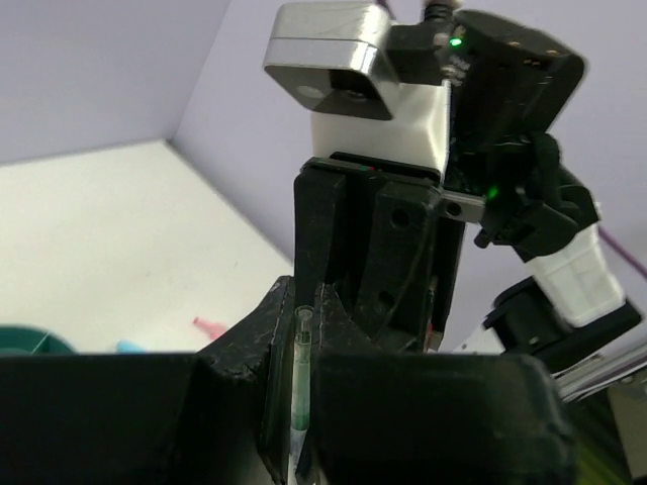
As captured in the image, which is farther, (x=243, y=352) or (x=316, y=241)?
(x=316, y=241)

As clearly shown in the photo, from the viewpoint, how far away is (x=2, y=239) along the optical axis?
0.565 metres

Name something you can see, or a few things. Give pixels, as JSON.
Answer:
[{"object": "thin pen", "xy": [299, 389]}]

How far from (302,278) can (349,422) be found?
139 millimetres

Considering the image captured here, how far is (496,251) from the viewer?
739mm

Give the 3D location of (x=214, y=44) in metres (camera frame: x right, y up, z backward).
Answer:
(-0.233, 0.432, -0.846)

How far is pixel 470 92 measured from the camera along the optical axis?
0.190m

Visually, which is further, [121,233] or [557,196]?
[121,233]

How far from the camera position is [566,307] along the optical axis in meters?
0.380

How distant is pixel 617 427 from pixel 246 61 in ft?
11.488

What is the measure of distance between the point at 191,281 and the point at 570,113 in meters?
0.679

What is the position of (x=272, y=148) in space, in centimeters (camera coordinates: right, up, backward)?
(-11.2, 21.5, -87.2)

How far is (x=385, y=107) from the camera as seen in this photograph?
0.139m

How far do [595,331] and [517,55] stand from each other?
33.0 centimetres

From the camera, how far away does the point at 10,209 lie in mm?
602

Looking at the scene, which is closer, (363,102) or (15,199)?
(363,102)

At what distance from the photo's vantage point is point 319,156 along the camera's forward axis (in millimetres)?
176

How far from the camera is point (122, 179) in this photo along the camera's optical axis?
0.778m
